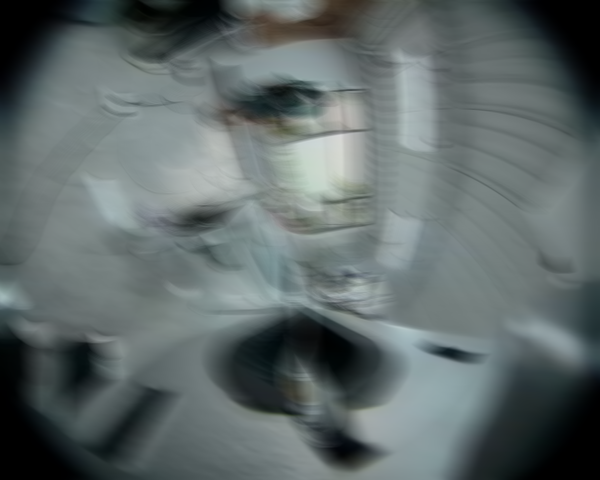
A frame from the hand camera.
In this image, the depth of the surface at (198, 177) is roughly 1.25 m.
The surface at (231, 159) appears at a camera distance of 2.05 m.
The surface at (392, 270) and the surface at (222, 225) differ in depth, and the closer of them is the surface at (222, 225).
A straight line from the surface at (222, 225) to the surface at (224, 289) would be 1.15 m long.
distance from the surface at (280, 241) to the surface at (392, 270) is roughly 3.43 m
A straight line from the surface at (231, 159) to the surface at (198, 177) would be 1.03 m long.
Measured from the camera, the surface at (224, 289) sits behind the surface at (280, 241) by 0.35 m.
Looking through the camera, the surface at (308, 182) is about 3.49 m away.
